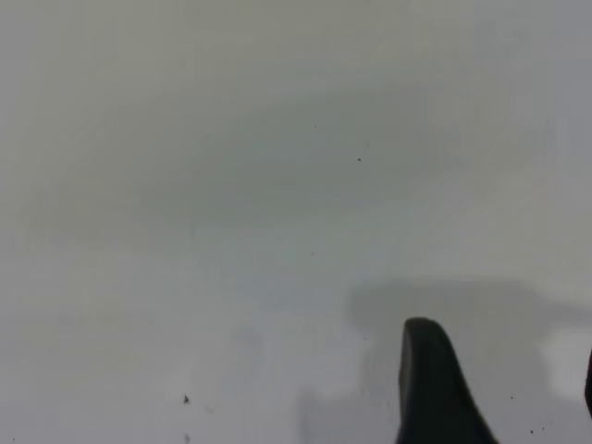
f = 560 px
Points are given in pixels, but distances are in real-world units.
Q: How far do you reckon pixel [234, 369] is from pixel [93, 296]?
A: Straight line: 9.8 cm.
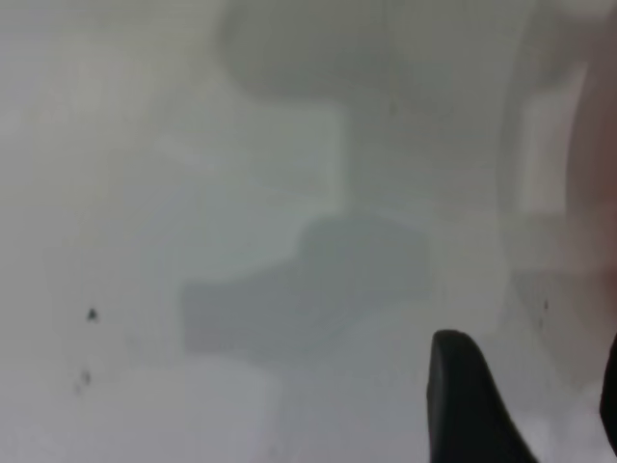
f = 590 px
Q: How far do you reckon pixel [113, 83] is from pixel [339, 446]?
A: Straight line: 13.0 cm.
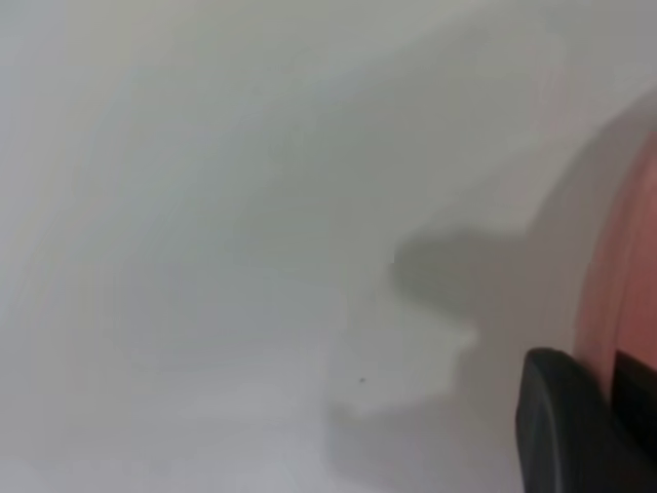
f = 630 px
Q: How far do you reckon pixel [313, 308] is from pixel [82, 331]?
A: Straight line: 10.1 cm.
